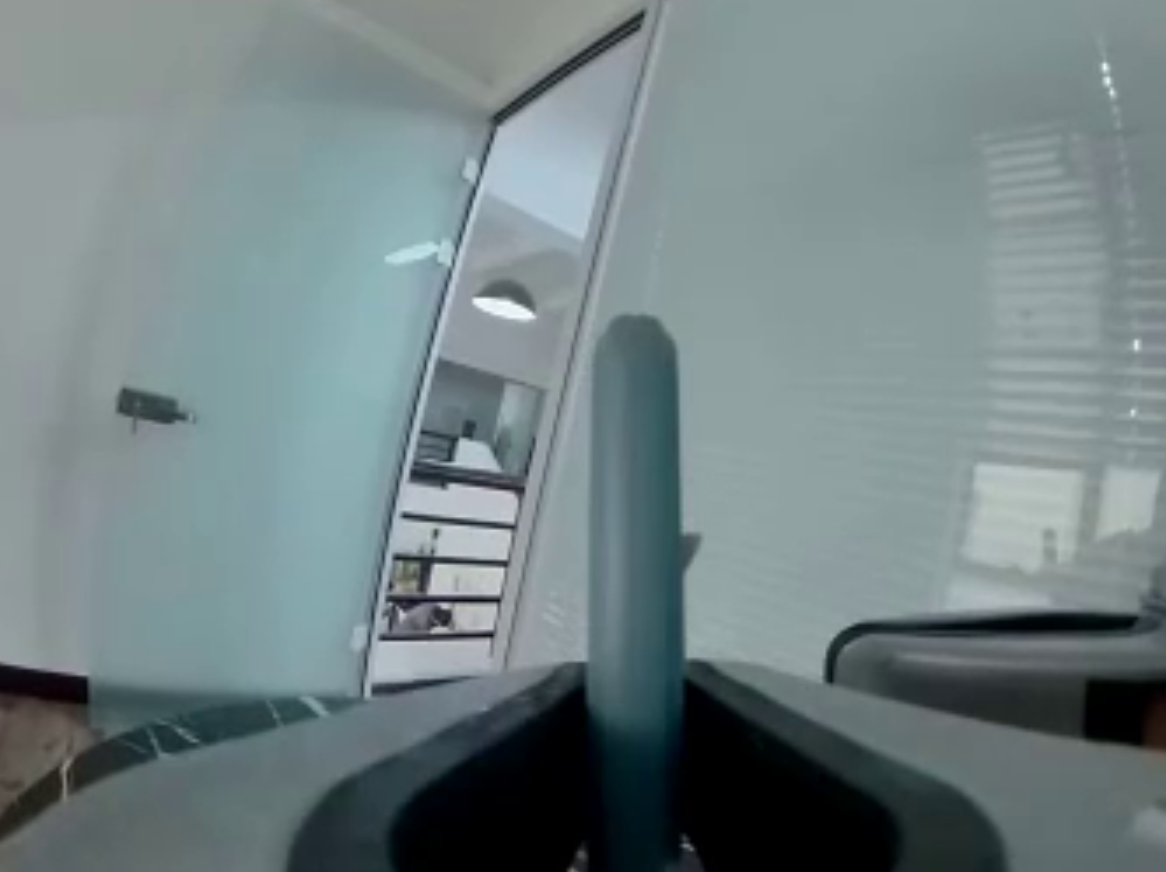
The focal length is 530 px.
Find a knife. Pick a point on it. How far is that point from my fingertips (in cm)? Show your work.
Where the fingertips would meet: pixel (671, 657), depth ≈ 11.0 cm
Knife: pixel (628, 565), depth ≈ 9.6 cm
Forward = object depth − fingertip depth = 9.6 − 11.0 = -1.4 cm
Right of the fingertips ≈ -0.9 cm
Down from the fingertips ≈ -2.5 cm
Distance = √(forward² + right² + down²) = √((-1.4)² + (-0.9)² + (-2.5)²) = 3.0 cm
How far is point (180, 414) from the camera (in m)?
1.311
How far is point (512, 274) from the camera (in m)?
2.536
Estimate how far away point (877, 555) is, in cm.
61.3
